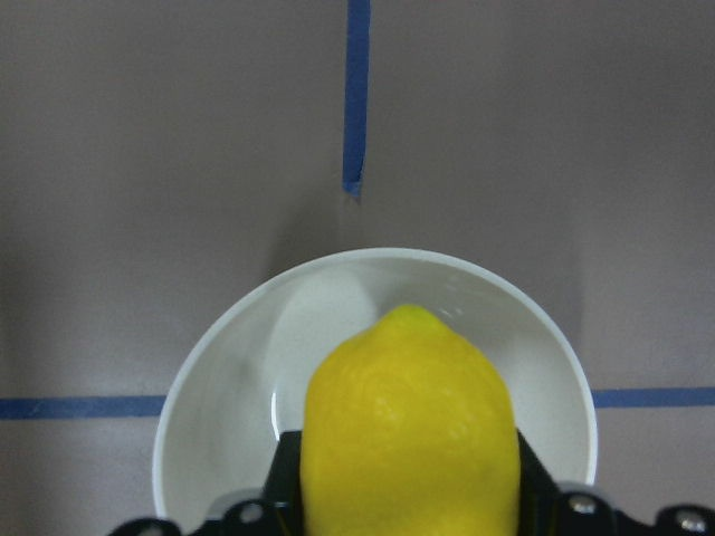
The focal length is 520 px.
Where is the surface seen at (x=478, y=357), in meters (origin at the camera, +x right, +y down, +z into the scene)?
(0.034, 0.026, 0.147)

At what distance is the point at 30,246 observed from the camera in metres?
0.22

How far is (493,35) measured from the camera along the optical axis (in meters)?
0.23

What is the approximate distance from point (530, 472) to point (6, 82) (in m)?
0.24

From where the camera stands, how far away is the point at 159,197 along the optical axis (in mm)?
223

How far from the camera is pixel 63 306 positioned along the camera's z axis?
22.6 centimetres

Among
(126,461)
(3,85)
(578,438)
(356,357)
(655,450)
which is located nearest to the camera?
(356,357)

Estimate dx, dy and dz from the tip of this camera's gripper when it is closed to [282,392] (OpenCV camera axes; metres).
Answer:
(-0.046, -0.003, 0.068)

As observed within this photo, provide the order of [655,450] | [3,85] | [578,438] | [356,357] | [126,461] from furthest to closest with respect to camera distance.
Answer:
1. [655,450]
2. [126,461]
3. [3,85]
4. [578,438]
5. [356,357]

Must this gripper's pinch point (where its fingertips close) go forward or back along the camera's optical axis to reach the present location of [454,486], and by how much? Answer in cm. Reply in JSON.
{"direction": "back", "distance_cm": 3.0}

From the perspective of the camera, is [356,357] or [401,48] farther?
[401,48]

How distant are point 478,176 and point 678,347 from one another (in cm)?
13.5

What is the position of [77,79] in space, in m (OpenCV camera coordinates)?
(-0.116, -0.078, 0.214)

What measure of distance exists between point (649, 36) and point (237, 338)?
22.6cm

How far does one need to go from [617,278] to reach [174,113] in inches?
8.51

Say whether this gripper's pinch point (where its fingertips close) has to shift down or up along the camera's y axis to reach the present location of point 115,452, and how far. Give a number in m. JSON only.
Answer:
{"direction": "down", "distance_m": 0.027}

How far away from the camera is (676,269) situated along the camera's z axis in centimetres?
25.3

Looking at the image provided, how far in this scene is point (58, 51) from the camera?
21.1 centimetres

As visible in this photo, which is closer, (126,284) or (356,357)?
(356,357)

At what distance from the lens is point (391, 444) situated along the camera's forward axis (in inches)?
5.14

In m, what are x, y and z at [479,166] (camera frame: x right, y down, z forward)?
(0.054, -0.046, 0.236)

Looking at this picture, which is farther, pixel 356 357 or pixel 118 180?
pixel 118 180

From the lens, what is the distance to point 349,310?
0.23m

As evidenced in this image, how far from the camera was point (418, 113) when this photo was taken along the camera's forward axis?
0.753 ft

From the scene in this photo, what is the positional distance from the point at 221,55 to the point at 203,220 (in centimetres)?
7.0

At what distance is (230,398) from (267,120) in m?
0.12

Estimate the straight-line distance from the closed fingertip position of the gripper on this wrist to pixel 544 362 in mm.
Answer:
67
